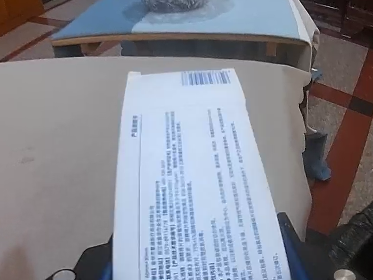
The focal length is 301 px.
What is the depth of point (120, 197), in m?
0.10
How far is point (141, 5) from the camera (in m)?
0.71
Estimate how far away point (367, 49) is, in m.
1.57
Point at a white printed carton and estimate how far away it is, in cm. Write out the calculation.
Pixel: (199, 210)
Edge pixels: (114, 225), (276, 215)
Size in the image = √((276 - 114)² + (225 - 215)²) = 162 px
Physical size ≈ 5.2 cm
Depth = focal length · physical size / size in the image = 301 · 5.2 / 162 = 9.7 cm
